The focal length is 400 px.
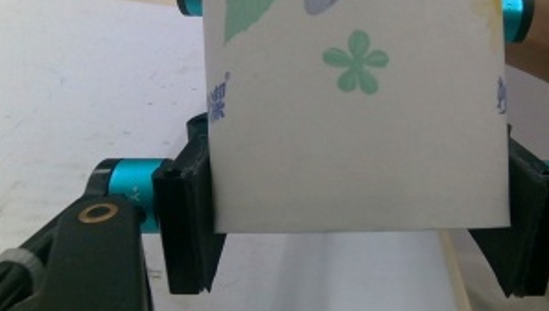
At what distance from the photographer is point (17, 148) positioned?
285 millimetres

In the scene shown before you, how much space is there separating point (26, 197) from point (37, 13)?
11.93 inches

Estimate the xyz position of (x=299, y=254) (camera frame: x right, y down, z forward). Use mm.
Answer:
(15, 57, 232)

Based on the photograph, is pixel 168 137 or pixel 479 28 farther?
pixel 168 137

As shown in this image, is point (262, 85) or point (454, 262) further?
point (454, 262)

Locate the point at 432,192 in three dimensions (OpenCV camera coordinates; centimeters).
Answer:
(3.1, 0.7, 7.5)

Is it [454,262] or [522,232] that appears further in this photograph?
[454,262]

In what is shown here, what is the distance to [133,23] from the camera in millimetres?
466

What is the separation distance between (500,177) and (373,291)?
0.15 metres

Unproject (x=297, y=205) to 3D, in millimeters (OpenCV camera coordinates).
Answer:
(5, 10, 81)

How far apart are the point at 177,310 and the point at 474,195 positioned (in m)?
0.17

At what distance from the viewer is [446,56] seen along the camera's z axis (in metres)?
0.07

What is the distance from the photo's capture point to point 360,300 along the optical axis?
0.697 feet

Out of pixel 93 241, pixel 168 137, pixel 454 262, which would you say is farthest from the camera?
pixel 168 137

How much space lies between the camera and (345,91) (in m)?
0.08

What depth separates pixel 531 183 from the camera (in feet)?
0.24

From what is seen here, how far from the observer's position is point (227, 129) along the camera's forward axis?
0.274 ft

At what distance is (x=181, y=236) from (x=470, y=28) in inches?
2.74

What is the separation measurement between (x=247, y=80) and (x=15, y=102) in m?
0.31

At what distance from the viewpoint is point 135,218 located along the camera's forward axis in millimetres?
72

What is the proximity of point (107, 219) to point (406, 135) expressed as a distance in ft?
0.18

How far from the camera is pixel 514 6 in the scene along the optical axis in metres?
0.12

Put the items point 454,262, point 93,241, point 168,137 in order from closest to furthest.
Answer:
point 93,241
point 454,262
point 168,137
